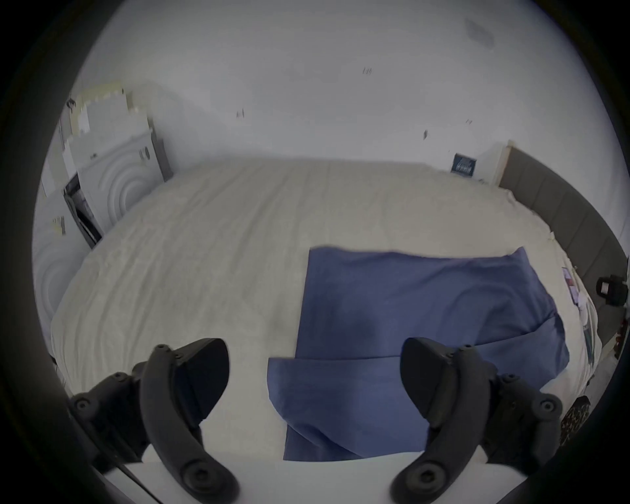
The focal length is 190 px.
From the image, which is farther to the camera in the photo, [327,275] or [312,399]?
[327,275]

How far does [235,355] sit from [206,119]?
117.3 cm

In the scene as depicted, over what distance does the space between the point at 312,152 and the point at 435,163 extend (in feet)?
2.309

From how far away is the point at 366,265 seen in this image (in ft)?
1.047

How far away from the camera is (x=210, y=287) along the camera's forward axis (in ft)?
0.966

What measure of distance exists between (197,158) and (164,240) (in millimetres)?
852

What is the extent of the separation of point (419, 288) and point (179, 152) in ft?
4.672

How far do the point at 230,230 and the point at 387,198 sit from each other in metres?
0.439

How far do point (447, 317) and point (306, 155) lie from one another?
953 mm

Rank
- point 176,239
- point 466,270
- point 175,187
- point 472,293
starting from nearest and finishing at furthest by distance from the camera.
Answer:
point 472,293 → point 466,270 → point 176,239 → point 175,187

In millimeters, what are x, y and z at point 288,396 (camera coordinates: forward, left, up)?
(183, 34, -177)

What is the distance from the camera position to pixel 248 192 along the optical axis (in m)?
0.558

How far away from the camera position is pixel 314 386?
19.3 centimetres

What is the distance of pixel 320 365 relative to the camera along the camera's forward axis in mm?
212

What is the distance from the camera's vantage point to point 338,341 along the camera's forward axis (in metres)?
0.235

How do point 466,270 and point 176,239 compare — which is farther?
point 176,239

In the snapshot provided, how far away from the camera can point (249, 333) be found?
9.54 inches

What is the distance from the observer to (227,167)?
793 millimetres

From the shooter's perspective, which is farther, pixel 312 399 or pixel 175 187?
pixel 175 187

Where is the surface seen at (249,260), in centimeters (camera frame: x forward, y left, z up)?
(34.0, 12.5, -1.5)

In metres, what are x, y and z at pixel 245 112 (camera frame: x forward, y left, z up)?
(0.750, 0.369, 0.739)

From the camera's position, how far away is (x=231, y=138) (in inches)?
33.59

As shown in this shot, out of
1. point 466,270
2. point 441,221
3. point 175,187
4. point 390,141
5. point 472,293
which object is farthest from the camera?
point 390,141
